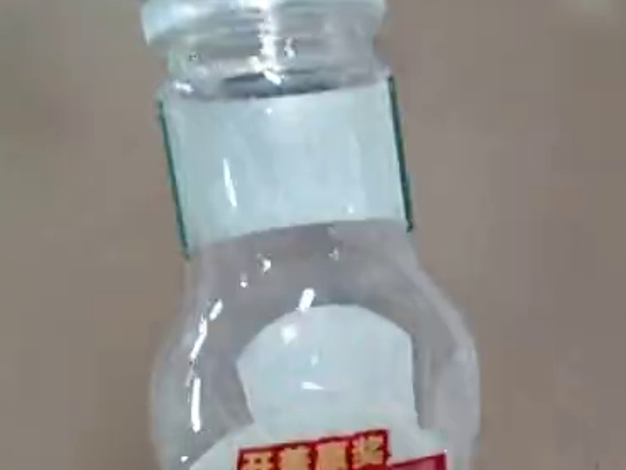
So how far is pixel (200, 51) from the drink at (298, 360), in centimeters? 5.0 cm
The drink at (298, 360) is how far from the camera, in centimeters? 9.9 cm
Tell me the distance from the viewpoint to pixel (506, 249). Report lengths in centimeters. 53.5 cm
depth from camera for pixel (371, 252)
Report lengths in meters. 0.109 m
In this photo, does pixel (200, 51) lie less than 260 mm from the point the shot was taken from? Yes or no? yes
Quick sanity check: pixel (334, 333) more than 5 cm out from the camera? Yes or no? yes
